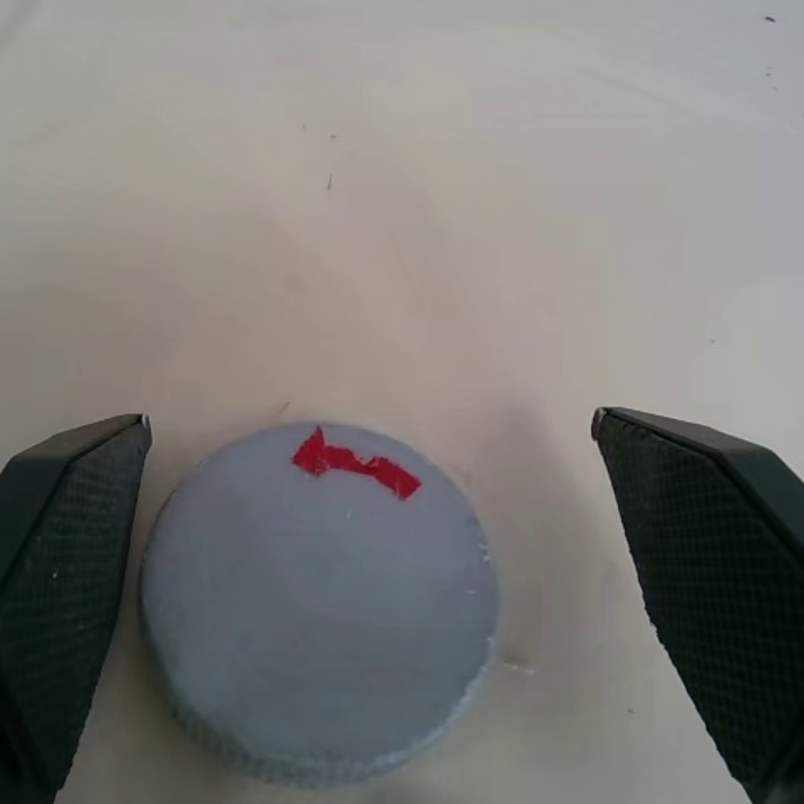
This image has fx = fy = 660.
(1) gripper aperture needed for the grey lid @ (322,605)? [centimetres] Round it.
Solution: 5 centimetres
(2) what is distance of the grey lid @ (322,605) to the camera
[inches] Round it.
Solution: 3 inches
